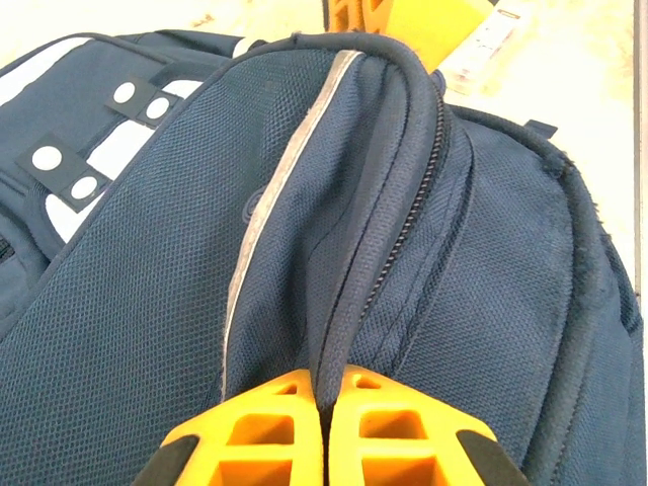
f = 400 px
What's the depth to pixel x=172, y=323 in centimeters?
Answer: 12.0
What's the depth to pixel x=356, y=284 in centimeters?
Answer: 7.8
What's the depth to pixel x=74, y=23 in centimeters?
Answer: 42.9
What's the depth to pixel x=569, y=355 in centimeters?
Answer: 10.2
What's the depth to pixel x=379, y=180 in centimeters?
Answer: 8.3
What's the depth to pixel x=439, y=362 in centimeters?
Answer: 10.2
